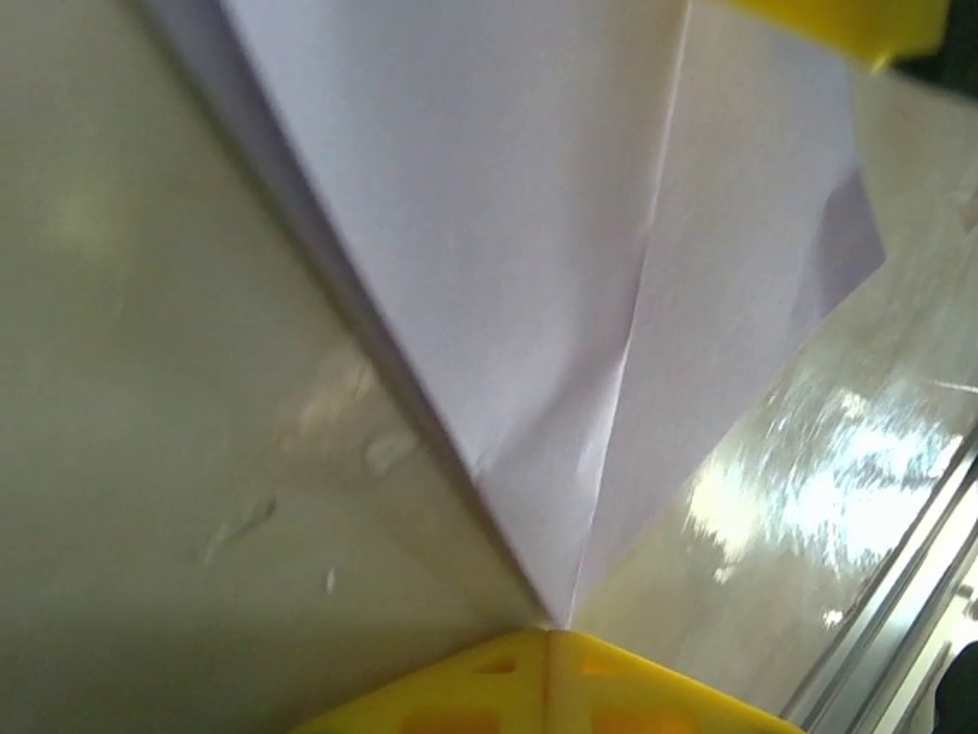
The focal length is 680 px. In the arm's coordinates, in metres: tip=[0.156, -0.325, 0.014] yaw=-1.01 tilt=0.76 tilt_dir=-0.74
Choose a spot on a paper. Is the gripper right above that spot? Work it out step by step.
Paper: pixel (594, 207)
Going straight down, the gripper lands at: (534, 659)
Error right in the picture ≈ 0.008 m
Error up in the picture ≈ 0.061 m
Picture right, in the arm's axes = (cos(yaw), sin(yaw)) = (cos(-1.01), sin(-1.01)) = (0.532, -0.847)
Picture up, in the arm's axes = (-sin(yaw), cos(yaw)) = (0.847, 0.532)
Move = error right × picture right + error up × picture up = 0.008 × (0.532, -0.847) + 0.061 × (0.847, 0.532) = (0.056, 0.026) m
New position = tip + move = (0.156, -0.325) + (0.056, 0.026) = (0.212, -0.299) m
Distance to move = √(0.056² + 0.026²) = 0.062 m
Lined up (within 0.02 m)? 0.062 ≥ 0.02, so no
